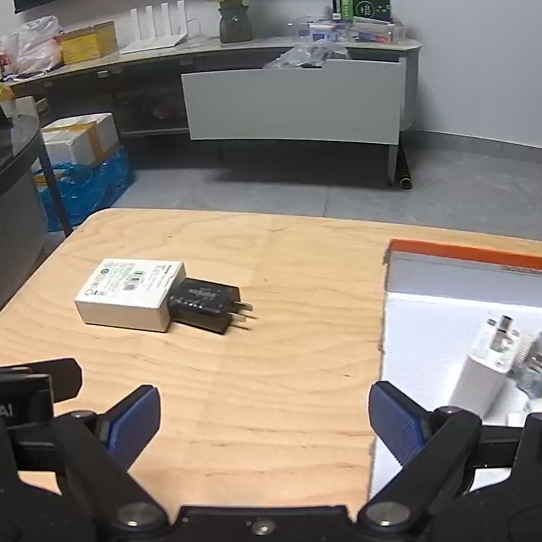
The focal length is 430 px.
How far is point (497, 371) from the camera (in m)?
0.198
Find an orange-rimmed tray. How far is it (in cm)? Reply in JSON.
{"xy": [432, 288], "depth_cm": 30.8}
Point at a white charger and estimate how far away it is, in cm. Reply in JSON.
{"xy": [484, 374], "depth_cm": 20.5}
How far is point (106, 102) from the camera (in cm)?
126.5
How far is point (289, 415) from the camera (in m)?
0.249
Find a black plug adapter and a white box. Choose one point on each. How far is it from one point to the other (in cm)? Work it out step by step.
Black plug adapter: pixel (206, 313), depth ≈ 29.9 cm
White box: pixel (132, 292), depth ≈ 31.0 cm
Difference in the image plane ≈ 6.0 cm
Depth difference = 31.0 - 29.9 = 1.1 cm
Total distance = √(difference in the image plane² + depth difference²) = √(6.0² + 1.1²) = 6.1 cm
